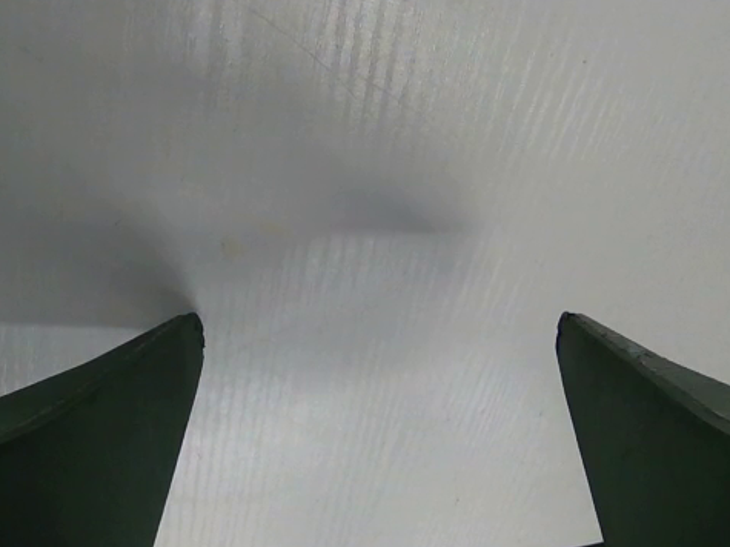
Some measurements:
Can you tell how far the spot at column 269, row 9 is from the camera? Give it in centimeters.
roughly 12.2 cm
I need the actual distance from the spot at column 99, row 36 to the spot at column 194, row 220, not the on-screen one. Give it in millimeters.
roughly 43 mm
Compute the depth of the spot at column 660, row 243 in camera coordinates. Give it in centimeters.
roughly 19.8 cm
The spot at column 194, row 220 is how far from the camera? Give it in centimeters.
roughly 13.8 cm
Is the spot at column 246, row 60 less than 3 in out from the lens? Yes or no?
no
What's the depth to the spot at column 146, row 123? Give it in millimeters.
roughly 125 mm
